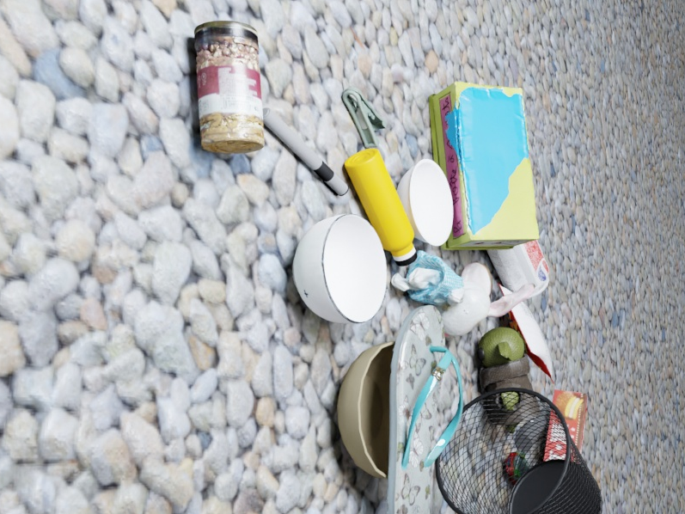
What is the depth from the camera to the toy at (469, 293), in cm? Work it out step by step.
Opposite edges: (391, 280), (547, 284)
True span across the line of sight ≈ 20.4 cm
Apparent span = √((547 - 391)² + (284 - 280)²) = 156 px
Focal length ≈ 790 px
Distance = focal length × true span / apparent span = 790 × 20.4 / 156 = 103.3 cm
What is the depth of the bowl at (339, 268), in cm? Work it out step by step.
Opposite edges: (344, 214), (343, 323)
True span across the line of sight ≈ 11.4 cm
Apparent span = √((344 - 343)² + (323 - 214)²) = 109 px
Distance = focal length × true span / apparent span = 790 × 11.4 / 109 = 82.6 cm
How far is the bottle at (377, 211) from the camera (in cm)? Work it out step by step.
Opposite edges: (358, 152), (408, 264)
True span across the line of sight ≈ 14.5 cm
Apparent span = √((408 - 358)² + (264 - 152)²) = 123 px
Distance = focal length × true span / apparent span = 790 × 14.5 / 123 = 93.1 cm
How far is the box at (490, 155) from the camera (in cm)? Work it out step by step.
Opposite edges: (472, 83), (492, 249)
True span across the line of sight ≈ 23.1 cm
Apparent span = √((492 - 472)² + (249 - 83)²) = 167 px
Distance = focal length × true span / apparent span = 790 × 23.1 / 167 = 109.3 cm
